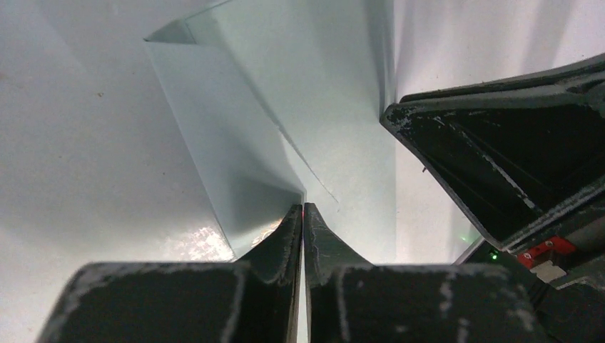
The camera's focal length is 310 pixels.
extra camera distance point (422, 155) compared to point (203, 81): 2 inches
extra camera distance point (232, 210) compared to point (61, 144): 2 inches
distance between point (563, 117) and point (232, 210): 5 inches
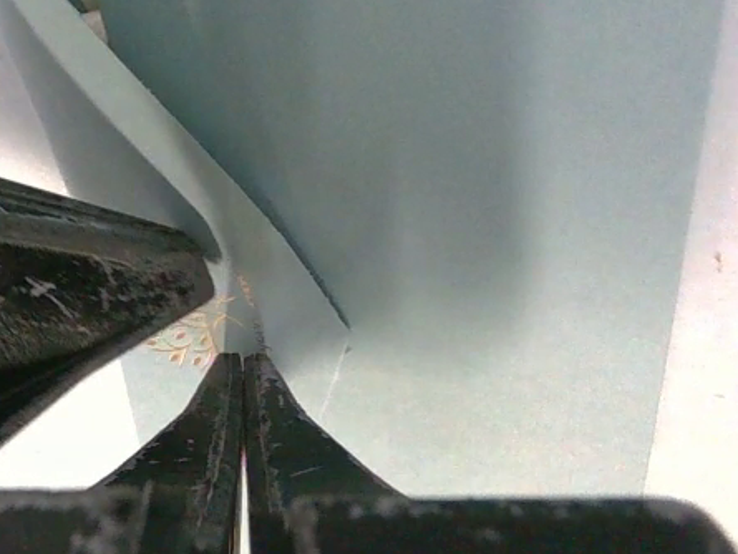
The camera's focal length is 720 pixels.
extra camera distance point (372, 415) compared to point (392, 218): 1 inch
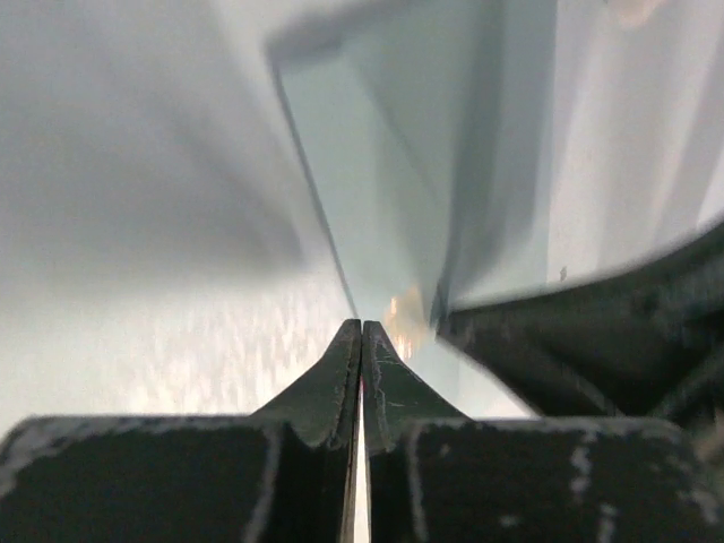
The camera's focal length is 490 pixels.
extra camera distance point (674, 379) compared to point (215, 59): 2 inches
